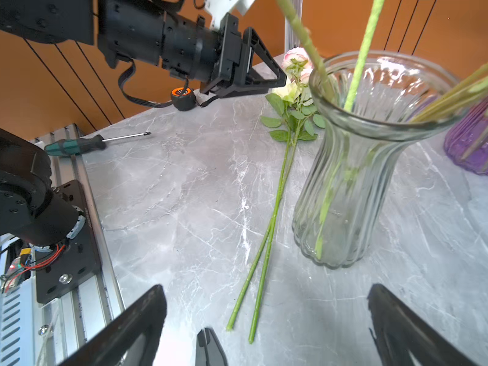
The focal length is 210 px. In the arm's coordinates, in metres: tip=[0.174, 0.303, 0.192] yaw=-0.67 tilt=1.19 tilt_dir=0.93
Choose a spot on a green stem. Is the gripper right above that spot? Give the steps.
Green stem: pixel (366, 48)
Going straight down, the gripper lands at: (274, 339)
Gap right in the picture ≈ 0.080 m
Gap up in the picture ≈ 0.145 m
Picture right, in the arm's axes = (cos(yaw), sin(yaw)) = (cos(-0.67), sin(-0.67)) = (0.784, -0.621)
Picture up, in the arm's axes = (-sin(yaw), cos(yaw)) = (0.621, 0.784)
Move = gap right × picture right + gap up × picture up = 0.080 × (0.784, -0.621) + 0.145 × (0.621, 0.784) = (0.153, 0.064) m
New position = tip + move = (0.174, 0.303) + (0.153, 0.064) = (0.327, 0.367) m
Distance to move = √(0.153² + 0.064²) = 0.166 m
Lined up (within 0.02 m)? 0.166 ≥ 0.02, so no
